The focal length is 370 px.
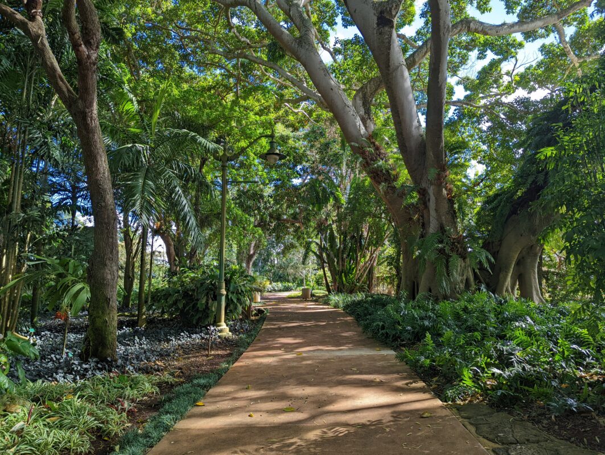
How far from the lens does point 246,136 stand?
13016 millimetres

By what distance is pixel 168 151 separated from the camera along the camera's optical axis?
27.6 feet

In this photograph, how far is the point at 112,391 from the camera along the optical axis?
386cm

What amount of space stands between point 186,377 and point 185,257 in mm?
8512

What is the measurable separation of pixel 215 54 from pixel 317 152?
19.4 ft

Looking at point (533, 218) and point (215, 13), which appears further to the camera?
point (215, 13)

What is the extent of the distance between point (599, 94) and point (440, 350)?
326 centimetres

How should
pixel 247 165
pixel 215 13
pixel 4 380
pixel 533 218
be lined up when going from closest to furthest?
pixel 4 380, pixel 533 218, pixel 215 13, pixel 247 165

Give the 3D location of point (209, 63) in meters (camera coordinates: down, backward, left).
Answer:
(-6.03, -13.60, 3.44)

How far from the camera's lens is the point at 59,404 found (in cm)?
337

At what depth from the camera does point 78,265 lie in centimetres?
507

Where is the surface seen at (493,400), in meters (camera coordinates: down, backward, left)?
(1.63, -3.48, -1.80)

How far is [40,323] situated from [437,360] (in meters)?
10.7

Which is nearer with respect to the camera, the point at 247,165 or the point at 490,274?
the point at 490,274

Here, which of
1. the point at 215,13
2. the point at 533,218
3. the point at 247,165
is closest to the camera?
the point at 533,218

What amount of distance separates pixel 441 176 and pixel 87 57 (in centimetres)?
704

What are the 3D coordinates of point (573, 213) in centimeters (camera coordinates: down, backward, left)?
(-12, -325, -239)

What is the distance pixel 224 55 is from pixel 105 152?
888 cm

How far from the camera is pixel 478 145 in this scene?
14.4 metres

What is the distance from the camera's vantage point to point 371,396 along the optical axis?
3.93 m

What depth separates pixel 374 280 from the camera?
720 inches

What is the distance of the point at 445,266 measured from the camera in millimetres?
8406

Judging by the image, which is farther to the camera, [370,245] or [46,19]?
[370,245]
